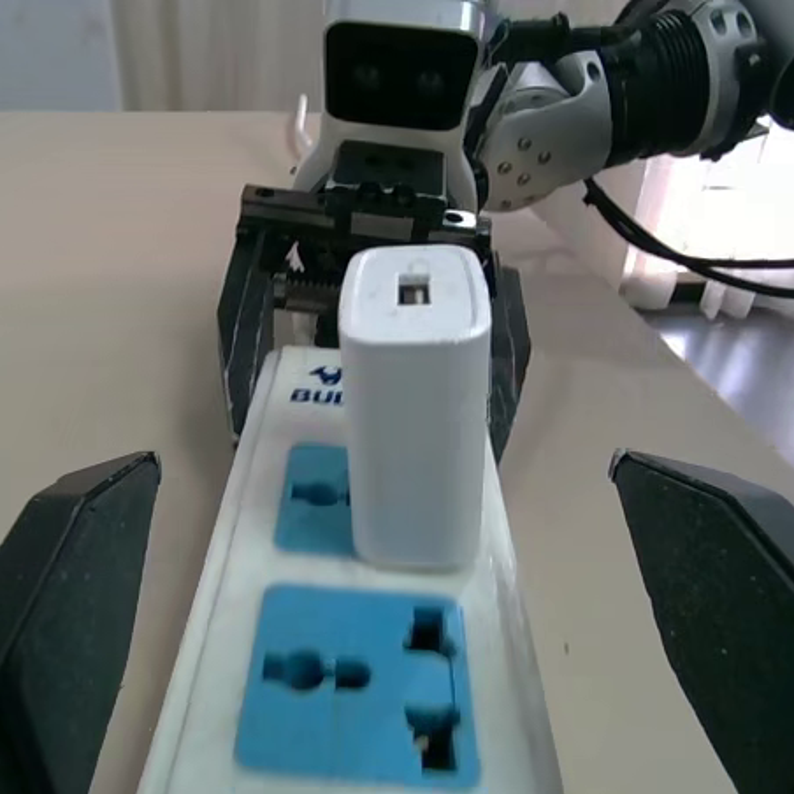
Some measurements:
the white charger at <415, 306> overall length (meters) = 0.058
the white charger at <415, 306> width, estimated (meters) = 0.022
